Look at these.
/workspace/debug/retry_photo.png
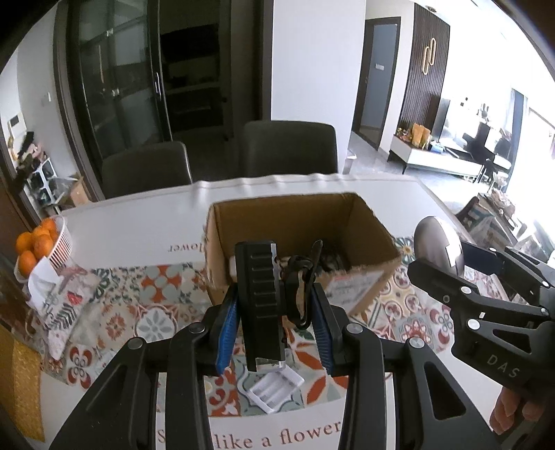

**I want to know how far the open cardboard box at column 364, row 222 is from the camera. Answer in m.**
0.316

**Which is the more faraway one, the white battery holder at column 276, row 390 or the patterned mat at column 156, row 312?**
patterned mat

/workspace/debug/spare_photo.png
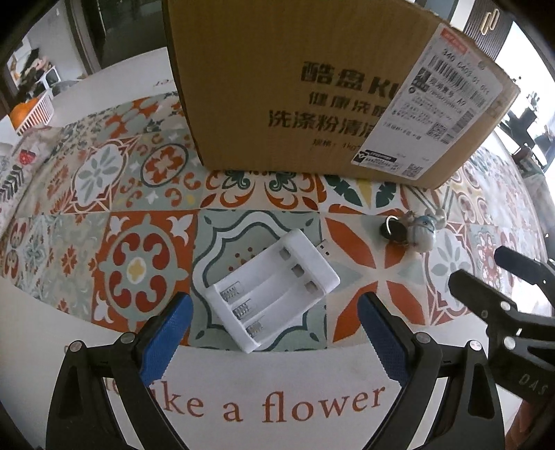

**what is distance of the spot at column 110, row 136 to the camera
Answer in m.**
0.189

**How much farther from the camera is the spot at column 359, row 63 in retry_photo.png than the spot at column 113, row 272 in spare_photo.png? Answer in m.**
0.869

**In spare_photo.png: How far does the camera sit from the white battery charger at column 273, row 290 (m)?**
0.131

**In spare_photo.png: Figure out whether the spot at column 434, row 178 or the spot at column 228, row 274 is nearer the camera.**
spot at column 228, row 274

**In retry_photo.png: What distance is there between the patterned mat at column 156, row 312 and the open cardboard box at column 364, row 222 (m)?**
0.394

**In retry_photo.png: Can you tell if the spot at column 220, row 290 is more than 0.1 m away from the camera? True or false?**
True.

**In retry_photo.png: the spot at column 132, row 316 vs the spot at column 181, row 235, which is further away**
spot at column 181, row 235

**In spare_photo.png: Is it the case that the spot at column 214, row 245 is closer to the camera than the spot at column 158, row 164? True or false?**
True.

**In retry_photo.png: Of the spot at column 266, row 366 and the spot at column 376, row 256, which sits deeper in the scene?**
spot at column 376, row 256

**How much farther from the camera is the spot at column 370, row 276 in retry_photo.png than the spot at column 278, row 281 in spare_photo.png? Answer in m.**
0.103

